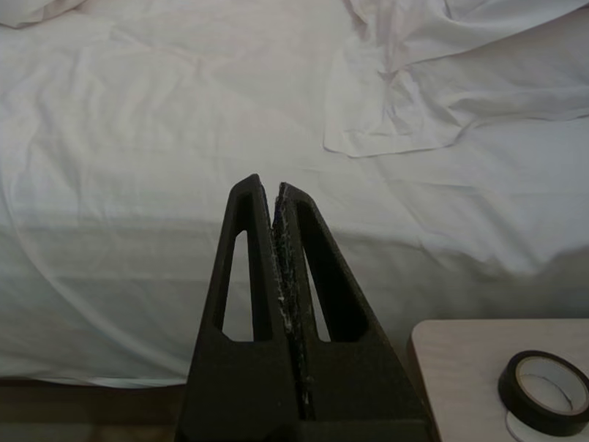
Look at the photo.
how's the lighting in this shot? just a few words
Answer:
dim and a bit hazy
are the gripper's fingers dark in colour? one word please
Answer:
yes
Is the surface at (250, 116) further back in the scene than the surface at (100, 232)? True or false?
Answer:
True
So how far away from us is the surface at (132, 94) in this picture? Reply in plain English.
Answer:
About 19.1 inches.
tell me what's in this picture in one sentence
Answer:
a dark two-fingered gripper points toward a bed with rumpled white sheets, with a roll of black tape on a pale surface at the lower right.
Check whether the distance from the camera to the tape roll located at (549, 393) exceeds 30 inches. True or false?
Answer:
False
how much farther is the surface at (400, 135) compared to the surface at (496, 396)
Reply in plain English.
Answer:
The surface at (400, 135) sits 3.6 inches further back.
